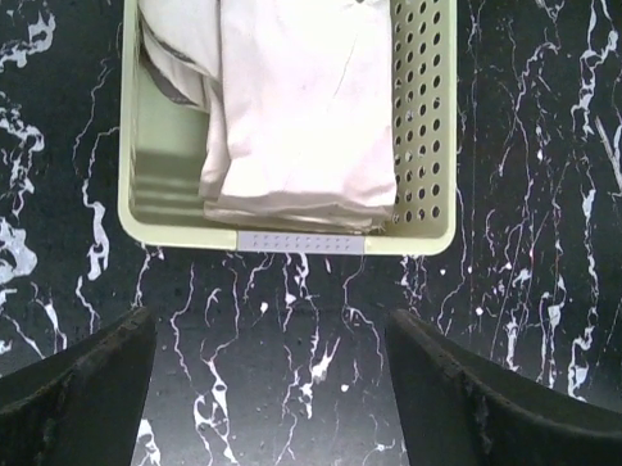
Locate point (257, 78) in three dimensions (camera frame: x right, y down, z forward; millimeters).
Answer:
(-36, -100, 331)

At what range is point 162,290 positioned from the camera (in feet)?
1.135

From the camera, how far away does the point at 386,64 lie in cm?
37.2

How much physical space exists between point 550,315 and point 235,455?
30.2cm

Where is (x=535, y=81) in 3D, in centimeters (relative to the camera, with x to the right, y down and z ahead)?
(20.2, -13.6, 47.4)

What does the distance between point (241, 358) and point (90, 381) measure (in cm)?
27.7

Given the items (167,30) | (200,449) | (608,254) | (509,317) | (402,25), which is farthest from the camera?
(608,254)

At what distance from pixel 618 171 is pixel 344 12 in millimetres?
319

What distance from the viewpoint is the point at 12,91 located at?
321 mm

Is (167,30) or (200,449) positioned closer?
(167,30)

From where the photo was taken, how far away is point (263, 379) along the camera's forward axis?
36.7cm

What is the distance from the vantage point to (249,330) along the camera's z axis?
0.365 meters

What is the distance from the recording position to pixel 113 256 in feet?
1.103

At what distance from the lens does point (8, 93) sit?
32.1 cm

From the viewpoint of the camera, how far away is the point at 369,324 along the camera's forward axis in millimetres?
400

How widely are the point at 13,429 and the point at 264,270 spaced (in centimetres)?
30.8

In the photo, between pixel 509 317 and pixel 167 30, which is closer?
pixel 167 30

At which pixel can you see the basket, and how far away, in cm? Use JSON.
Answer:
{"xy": [168, 227], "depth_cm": 26.8}
